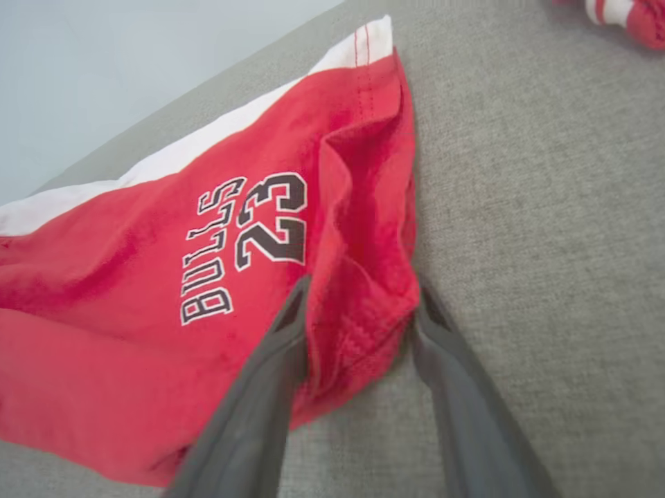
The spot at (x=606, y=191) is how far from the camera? 9.2 centimetres
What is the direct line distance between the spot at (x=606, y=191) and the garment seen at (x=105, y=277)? 21.7 centimetres
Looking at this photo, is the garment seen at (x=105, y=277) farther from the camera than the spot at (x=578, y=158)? Yep
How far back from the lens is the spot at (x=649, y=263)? 7.7 centimetres
